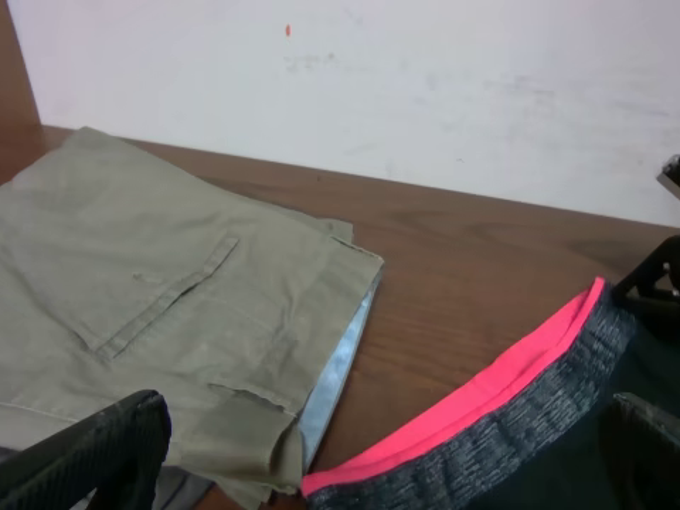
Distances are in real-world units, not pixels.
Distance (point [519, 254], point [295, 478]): 339 mm
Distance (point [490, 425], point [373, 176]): 395 mm
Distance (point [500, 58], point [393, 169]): 184 mm
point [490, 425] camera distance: 280 mm
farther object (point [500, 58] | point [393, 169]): point [393, 169]
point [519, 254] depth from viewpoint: 469 mm
